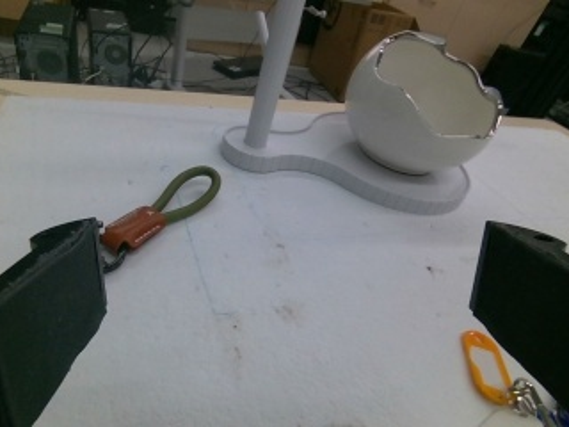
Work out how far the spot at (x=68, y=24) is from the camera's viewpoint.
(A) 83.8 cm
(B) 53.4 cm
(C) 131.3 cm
C
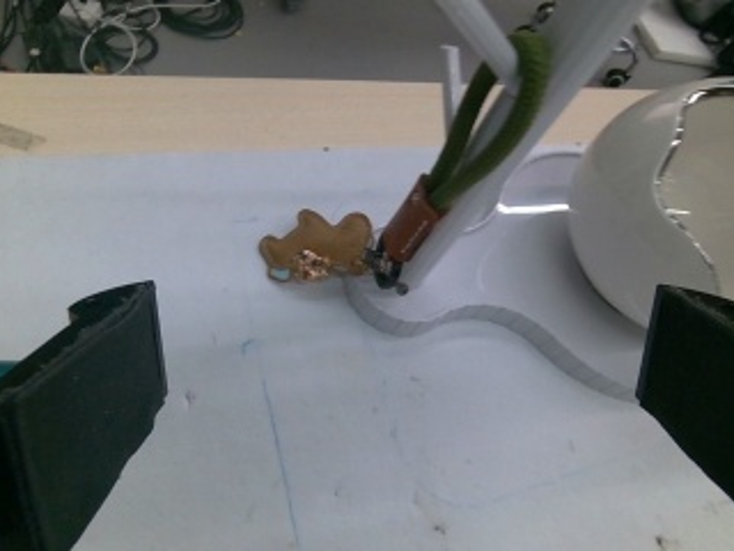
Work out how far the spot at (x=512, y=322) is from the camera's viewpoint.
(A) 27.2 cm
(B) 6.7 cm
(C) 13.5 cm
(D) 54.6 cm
A
